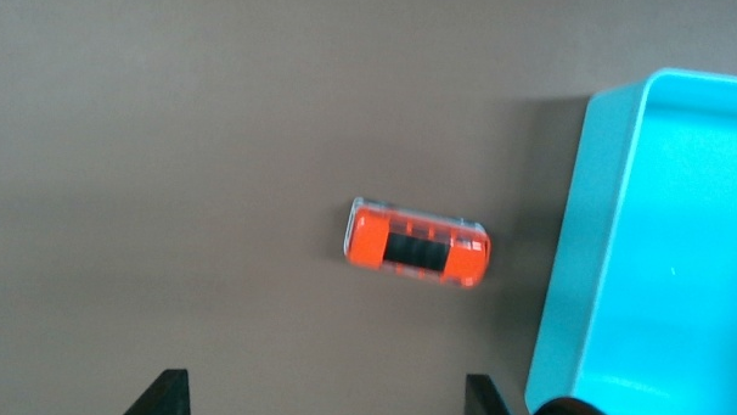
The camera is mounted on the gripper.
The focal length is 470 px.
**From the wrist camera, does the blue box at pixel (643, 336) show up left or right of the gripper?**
It's right for the blue box at pixel (643, 336).

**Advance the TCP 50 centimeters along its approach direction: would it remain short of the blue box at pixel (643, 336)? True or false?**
False.

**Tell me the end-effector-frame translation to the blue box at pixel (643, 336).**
You'd move 28.3 centimeters to the right, 9.3 centimeters down and 27.0 centimeters forward.

